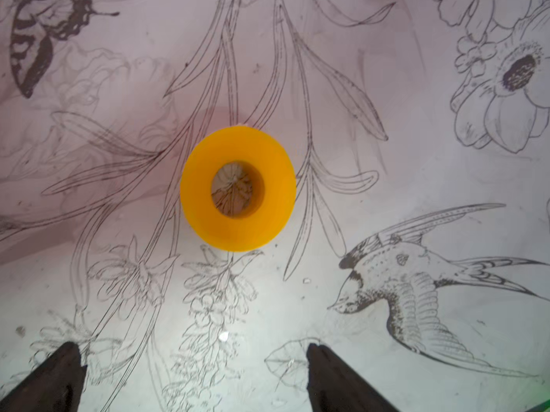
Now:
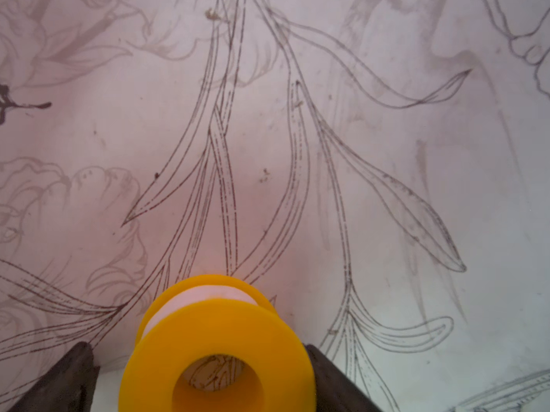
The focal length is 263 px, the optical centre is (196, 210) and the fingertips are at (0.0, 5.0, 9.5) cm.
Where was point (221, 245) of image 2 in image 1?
[227, 114]
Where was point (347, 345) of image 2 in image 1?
[308, 186]
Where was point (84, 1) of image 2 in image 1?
out of view
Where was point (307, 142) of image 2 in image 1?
[285, 47]
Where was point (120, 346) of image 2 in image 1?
[160, 178]
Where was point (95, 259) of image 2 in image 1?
[145, 119]
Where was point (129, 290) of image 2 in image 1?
[166, 141]
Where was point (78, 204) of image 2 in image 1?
[135, 81]
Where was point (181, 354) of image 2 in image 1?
[215, 161]
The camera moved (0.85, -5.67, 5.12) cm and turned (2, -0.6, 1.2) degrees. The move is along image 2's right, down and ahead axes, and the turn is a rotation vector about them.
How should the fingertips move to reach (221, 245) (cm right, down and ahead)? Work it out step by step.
Same point in image 1: (227, 114)
Lens distortion: small, but non-square pixels can throw off triangulation
Depth by eye ≈ 9.5 cm
Right of the camera = (x - centre x) · depth / focal length = (221 - 196) · 9.5 / 263 = 0.9 cm
Down from the camera = (y - centre y) · depth / focal length = (245 - 210) · 9.5 / 263 = 1.3 cm
Offset = (right, down, depth) - fingertips = (0.9, 1.3, 9.5) - (0.0, 5.0, 9.5) = (0.9, -3.7, 0.0) cm
Between the fingers? no
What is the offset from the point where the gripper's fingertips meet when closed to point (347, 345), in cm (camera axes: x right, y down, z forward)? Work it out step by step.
Same point in image 1: (308, 186)
Lens distortion: small
With the camera's turn undone = (308, 186) rotated by (-2, 0.6, -1.2) degrees = (311, 193)
Parallax in y = 193 - 345 = -152 px
Pixels from centre = 193 - 210 = -17 px
Depth = (focal length · move down - pixels from centre · move ahead) / parallax = (263 · (-5.67) - (-17) · 5.12) / (-152) = (-1491.21 - (-87.04)) / (-152) = -1404.17 / (-152) = 9.2 cm
Right of the camera ≈ 5.3 cm
Down from the camera ≈ 4.5 cm
Offset = (right, down, depth) - fingertips = (5.3, 4.5, 9.2) - (0.0, 5.0, 9.5) = (5.3, -0.5, -0.3) cm
Between the fingers? no
